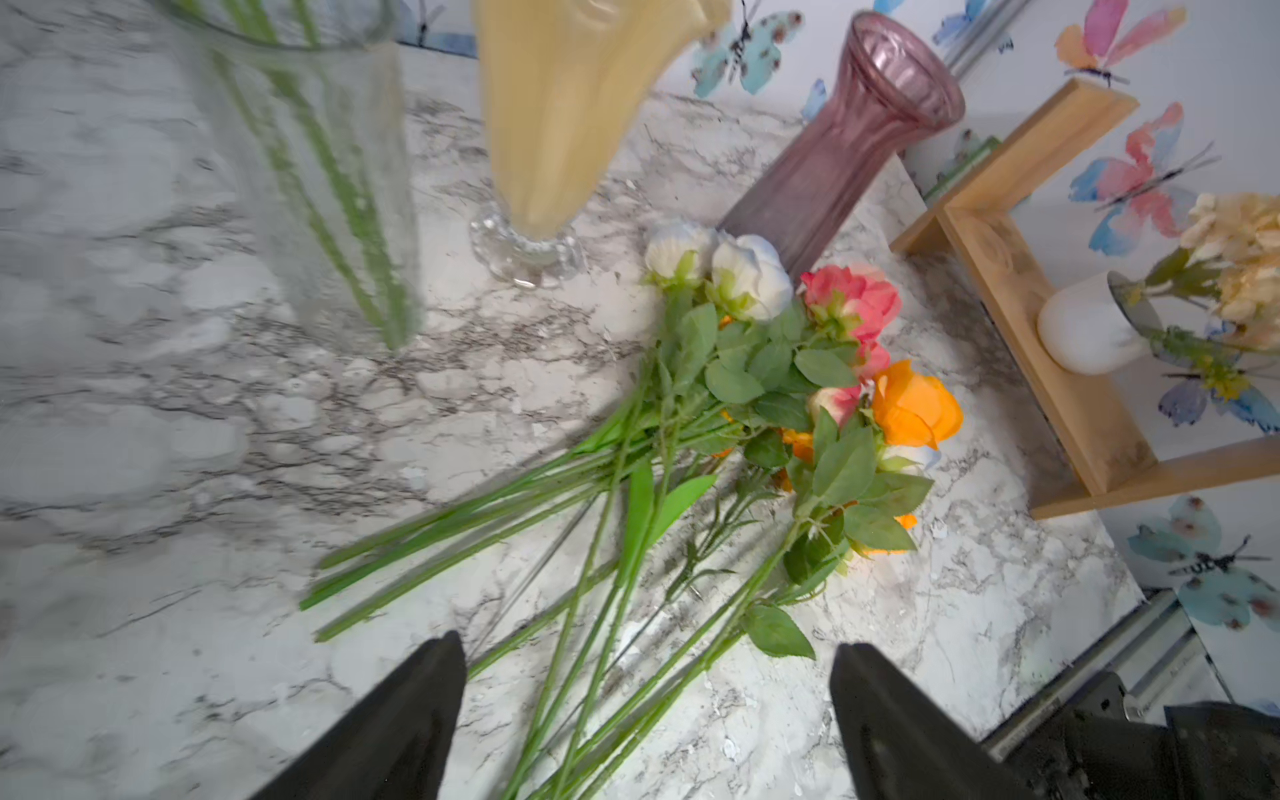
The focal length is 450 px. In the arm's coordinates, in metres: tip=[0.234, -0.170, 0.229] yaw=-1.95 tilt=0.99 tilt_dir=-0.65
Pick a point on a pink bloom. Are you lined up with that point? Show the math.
Pink bloom: at (837, 401)
Where the gripper would land, going straight down: (512, 654)
Error right in the image ≈ 0.225 m
Error up in the image ≈ 0.172 m
Image right, in the arm's axes = (cos(yaw), sin(yaw)) = (cos(-1.95), sin(-1.95)) = (-0.370, -0.929)
Image up, in the arm's axes = (-sin(yaw), cos(yaw)) = (0.929, -0.370)
Move = error right * image right + error up * image up = 0.225 * (-0.370, -0.929) + 0.172 * (0.929, -0.370) = (0.077, -0.273) m
Target = tip + move = (0.234, -0.170) + (0.077, -0.273) = (0.311, -0.443) m
Length of the move = sqrt(0.077^2 + (-0.273)^2) = 0.284 m
Lined up (within 0.02 m)? 0.284 >= 0.02, so no
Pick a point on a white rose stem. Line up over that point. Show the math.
White rose stem: at (477, 648)
Where the gripper would land, going straight down: (512, 654)
Error right in the image ≈ -0.022 m
Error up in the image ≈ 0.003 m
Image right, in the arm's axes = (cos(yaw), sin(yaw)) = (cos(-1.95), sin(-1.95)) = (-0.370, -0.929)
Image up, in the arm's axes = (-sin(yaw), cos(yaw)) = (0.929, -0.370)
Move = error right * image right + error up * image up = -0.022 * (-0.370, -0.929) + 0.003 * (0.929, -0.370) = (0.011, 0.019) m
Target = tip + move = (0.234, -0.170) + (0.011, 0.019) = (0.245, -0.151) m
Length of the move = sqrt(0.011^2 + 0.019^2) = 0.022 m
Lined up already (within 0.02 m)? 0.022 >= 0.02, so no
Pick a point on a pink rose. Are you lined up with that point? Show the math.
Pink rose: at (851, 298)
Where the gripper would land, going straight down: (512, 654)
Error right in the image ≈ 0.240 m
Error up in the image ≈ 0.258 m
Image right, in the arm's axes = (cos(yaw), sin(yaw)) = (cos(-1.95), sin(-1.95)) = (-0.370, -0.929)
Image up, in the arm's axes = (-sin(yaw), cos(yaw)) = (0.929, -0.370)
Move = error right * image right + error up * image up = 0.240 * (-0.370, -0.929) + 0.258 * (0.929, -0.370) = (0.151, -0.318) m
Target = tip + move = (0.234, -0.170) + (0.151, -0.318) = (0.385, -0.488) m
Length of the move = sqrt(0.151^2 + (-0.318)^2) = 0.352 m
Lined up (within 0.02 m)? 0.352 >= 0.02, so no
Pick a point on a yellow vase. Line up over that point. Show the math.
Yellow vase: at (575, 59)
Where the gripper would land, going straight down: (512, 654)
Error right in the image ≈ -0.028 m, ignoring height (the point only appears right of the landing spot because of the viewpoint)
Error up in the image ≈ 0.234 m
Image right, in the arm's axes = (cos(yaw), sin(yaw)) = (cos(-1.95), sin(-1.95)) = (-0.370, -0.929)
Image up, in the arm's axes = (-sin(yaw), cos(yaw)) = (0.929, -0.370)
Move = error right * image right + error up * image up = -0.028 * (-0.370, -0.929) + 0.234 * (0.929, -0.370) = (0.228, -0.061) m
Target = tip + move = (0.234, -0.170) + (0.228, -0.061) = (0.462, -0.231) m
Length of the move = sqrt(0.228^2 + (-0.061)^2) = 0.236 m
Lined up already (within 0.02 m)? 0.236 >= 0.02, so no
